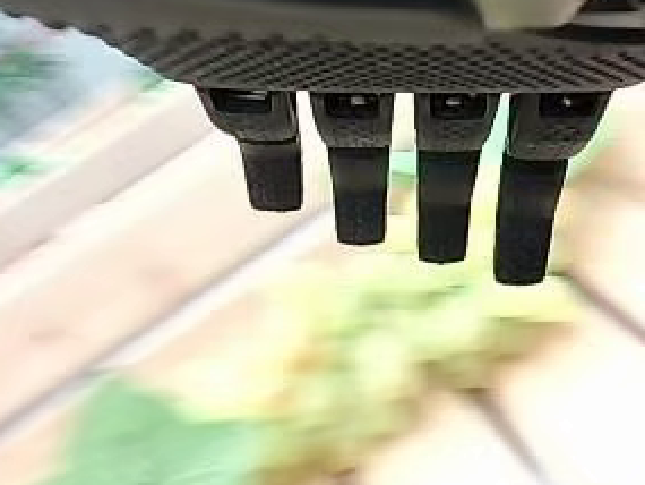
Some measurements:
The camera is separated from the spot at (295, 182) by six inches.
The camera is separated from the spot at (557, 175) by five inches.
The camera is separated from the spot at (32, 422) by fifteen inches.
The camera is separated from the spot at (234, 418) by eleven inches.
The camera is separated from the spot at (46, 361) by fifteen inches.
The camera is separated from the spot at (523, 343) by ten inches.
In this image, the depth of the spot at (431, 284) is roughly ten inches.
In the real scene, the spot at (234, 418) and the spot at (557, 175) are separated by seven inches, point to point.
